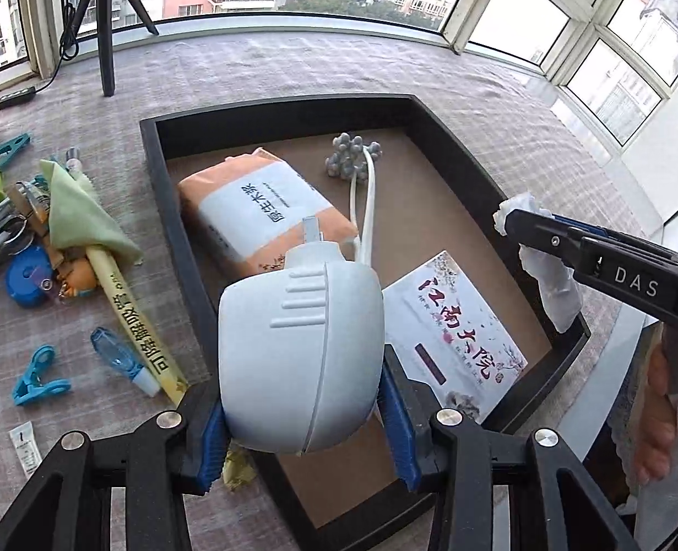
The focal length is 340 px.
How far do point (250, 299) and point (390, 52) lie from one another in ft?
2.144

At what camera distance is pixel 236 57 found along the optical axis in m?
0.396

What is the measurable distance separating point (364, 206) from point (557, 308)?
0.194 meters

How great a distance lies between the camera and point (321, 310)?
0.299 ft

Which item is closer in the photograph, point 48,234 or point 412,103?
point 48,234

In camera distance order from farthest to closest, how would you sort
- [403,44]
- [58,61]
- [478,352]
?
[403,44], [58,61], [478,352]

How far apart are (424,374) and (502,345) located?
0.260 ft

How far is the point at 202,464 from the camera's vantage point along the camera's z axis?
6.6 centimetres

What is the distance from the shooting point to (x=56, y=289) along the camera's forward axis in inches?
7.01

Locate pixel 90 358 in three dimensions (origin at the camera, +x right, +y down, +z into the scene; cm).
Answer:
(-16.7, 5.9, 17.9)

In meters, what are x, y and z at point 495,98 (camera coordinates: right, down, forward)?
(0.351, -0.377, 0.607)

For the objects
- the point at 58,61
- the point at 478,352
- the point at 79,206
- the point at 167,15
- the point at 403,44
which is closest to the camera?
the point at 79,206

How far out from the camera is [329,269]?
0.099 meters

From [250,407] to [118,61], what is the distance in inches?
20.01

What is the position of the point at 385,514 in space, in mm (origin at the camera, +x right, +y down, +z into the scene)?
(30, 139, 159)

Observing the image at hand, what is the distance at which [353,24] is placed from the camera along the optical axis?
1.803ft

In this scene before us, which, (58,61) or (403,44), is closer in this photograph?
(58,61)

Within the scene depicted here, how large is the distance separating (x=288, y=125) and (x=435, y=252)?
0.635 feet

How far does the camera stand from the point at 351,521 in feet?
0.550

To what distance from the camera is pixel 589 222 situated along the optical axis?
484 millimetres

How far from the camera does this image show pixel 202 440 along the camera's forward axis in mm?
70

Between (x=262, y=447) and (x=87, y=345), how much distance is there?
177 millimetres

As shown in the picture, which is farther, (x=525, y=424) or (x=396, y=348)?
(x=525, y=424)
